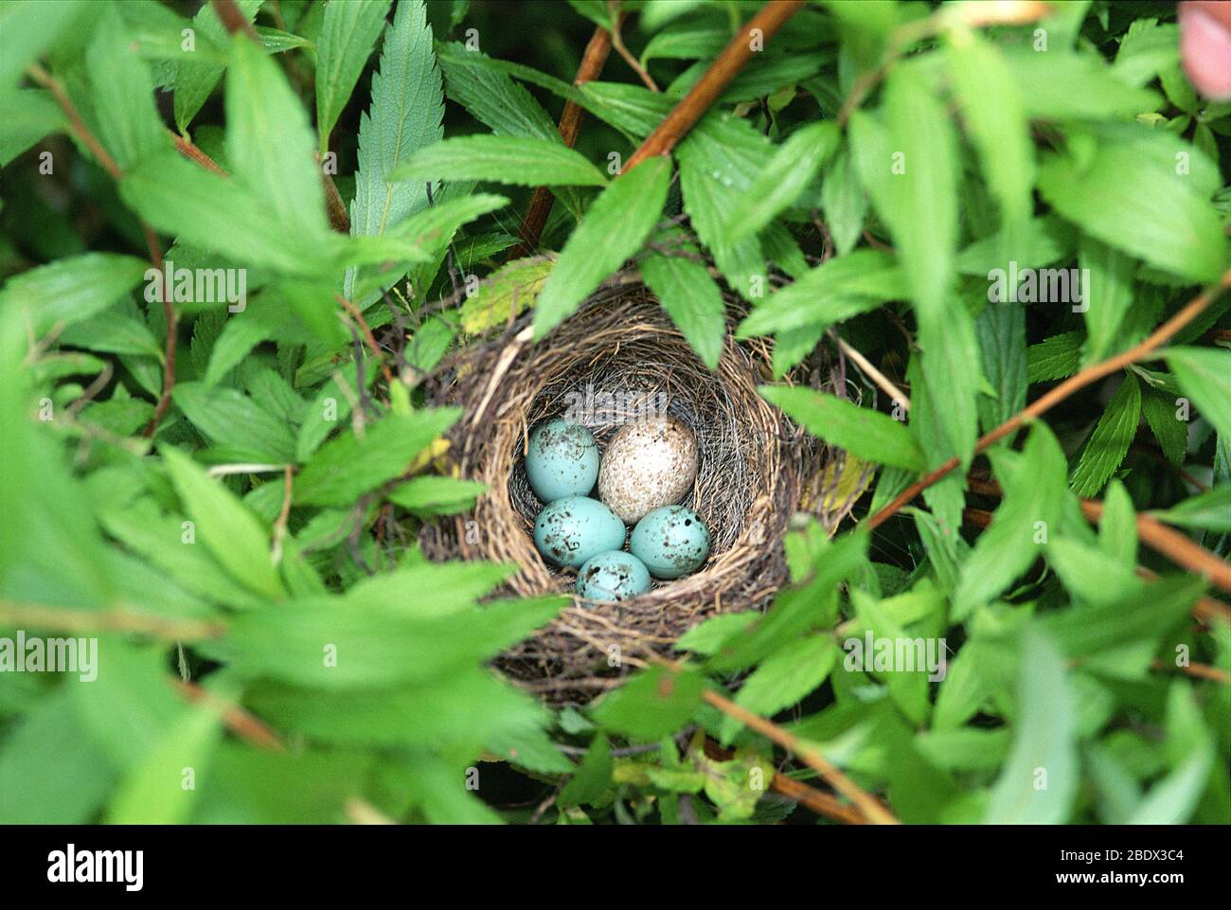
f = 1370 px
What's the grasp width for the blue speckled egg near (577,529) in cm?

1.4

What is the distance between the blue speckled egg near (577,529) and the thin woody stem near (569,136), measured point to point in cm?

8.2

